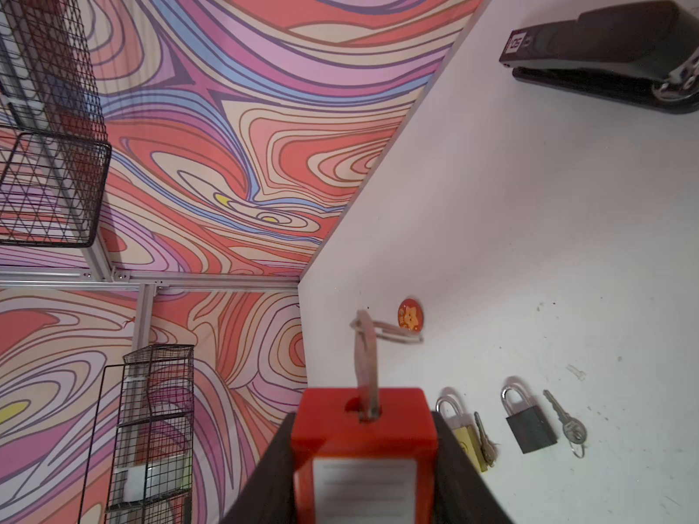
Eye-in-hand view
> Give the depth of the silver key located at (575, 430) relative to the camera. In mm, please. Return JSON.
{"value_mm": 226}
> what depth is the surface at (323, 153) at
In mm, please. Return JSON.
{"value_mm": 525}
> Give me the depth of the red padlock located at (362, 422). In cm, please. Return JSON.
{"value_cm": 8.1}
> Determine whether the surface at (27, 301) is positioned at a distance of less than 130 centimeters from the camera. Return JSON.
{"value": true}
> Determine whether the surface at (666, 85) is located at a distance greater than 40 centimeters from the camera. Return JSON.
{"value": false}
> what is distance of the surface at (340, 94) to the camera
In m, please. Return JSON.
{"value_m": 0.436}
